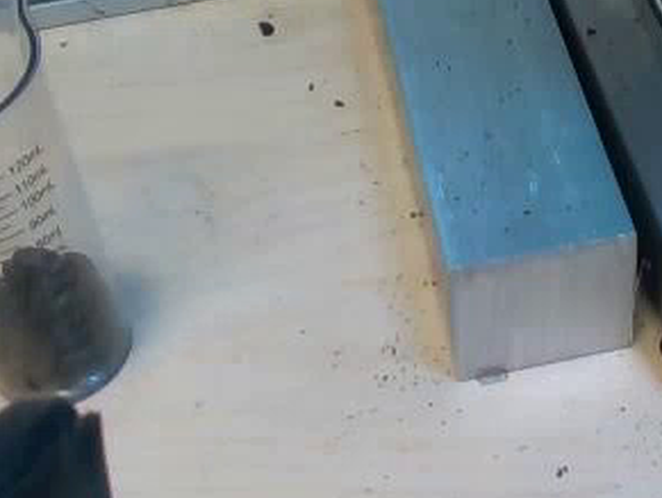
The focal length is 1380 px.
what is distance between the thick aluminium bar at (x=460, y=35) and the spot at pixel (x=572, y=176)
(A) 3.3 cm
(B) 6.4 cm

B

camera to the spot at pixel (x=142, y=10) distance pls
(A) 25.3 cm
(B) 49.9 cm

B

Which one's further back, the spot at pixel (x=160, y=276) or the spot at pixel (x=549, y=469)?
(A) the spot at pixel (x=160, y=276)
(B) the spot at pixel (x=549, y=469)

A

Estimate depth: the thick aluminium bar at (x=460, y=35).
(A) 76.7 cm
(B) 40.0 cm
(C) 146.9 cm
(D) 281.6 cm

B

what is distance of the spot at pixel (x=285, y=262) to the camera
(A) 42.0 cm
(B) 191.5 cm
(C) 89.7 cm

A

